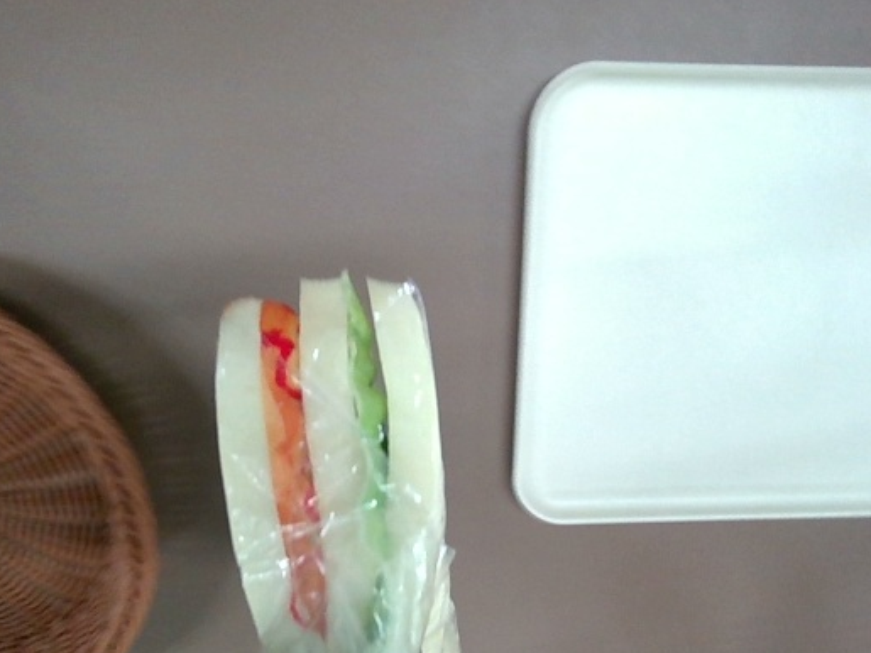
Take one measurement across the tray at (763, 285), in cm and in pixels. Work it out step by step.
True size ≈ 27.6 cm
Edge pixels: (747, 66), (747, 518)
Size in the image = 518 - 66 = 452 px
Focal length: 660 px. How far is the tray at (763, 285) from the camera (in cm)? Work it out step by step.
Distance = focal length · true size / size in the image = 660 · 27.6 / 452 = 40.3 cm
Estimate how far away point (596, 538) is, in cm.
44.2
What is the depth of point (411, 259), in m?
0.372
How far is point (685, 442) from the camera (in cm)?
42.0
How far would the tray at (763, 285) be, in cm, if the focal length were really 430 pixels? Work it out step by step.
Distance = focal length · true size / size in the image = 430 · 27.6 / 452 = 26.3 cm
